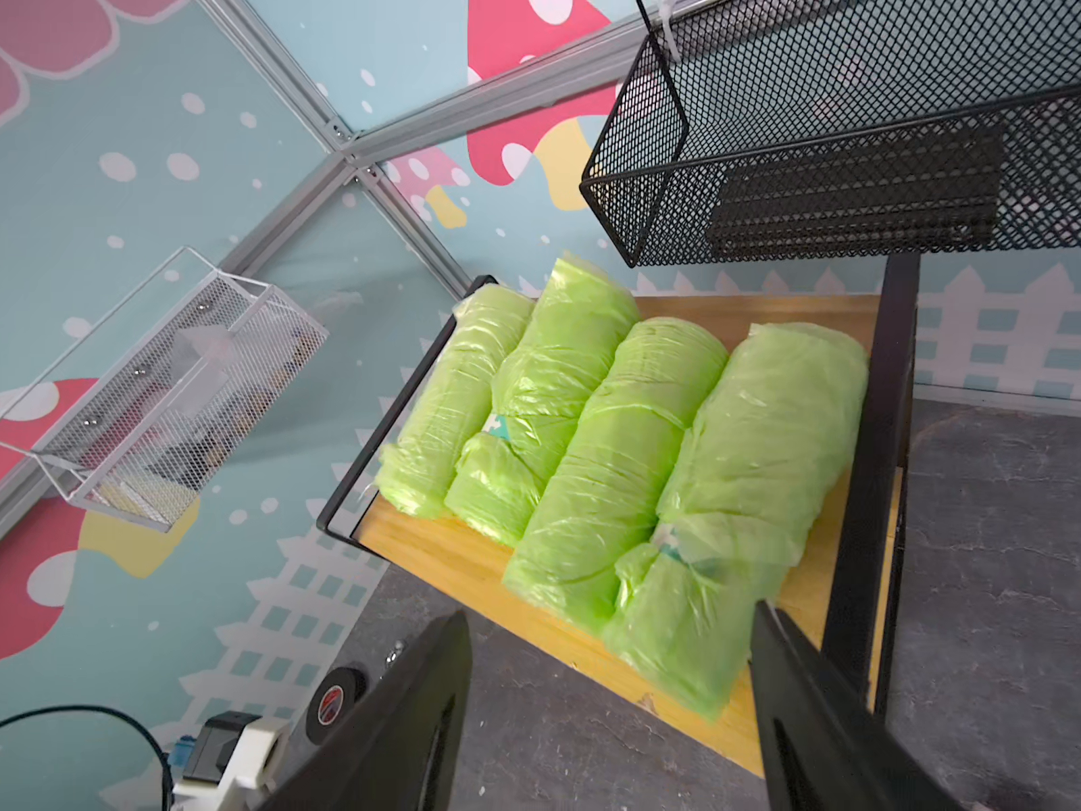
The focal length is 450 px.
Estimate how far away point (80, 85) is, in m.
0.473
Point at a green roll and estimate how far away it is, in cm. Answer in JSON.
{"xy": [593, 519], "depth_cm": 17.0}
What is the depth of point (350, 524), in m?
0.297
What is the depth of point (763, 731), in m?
0.086
